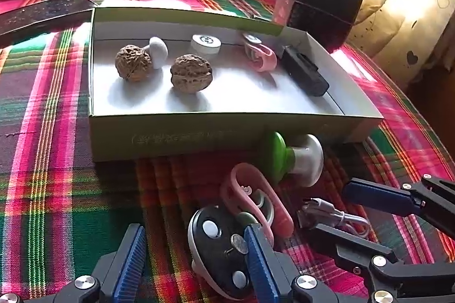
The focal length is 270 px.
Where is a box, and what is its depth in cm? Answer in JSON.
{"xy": [134, 120], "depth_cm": 12.5}
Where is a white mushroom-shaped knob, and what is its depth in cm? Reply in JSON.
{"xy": [156, 49], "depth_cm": 19.0}
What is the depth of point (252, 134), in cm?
15.9
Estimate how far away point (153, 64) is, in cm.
19.8
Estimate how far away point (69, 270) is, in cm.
10.7
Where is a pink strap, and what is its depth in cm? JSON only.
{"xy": [243, 174], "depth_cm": 14.3}
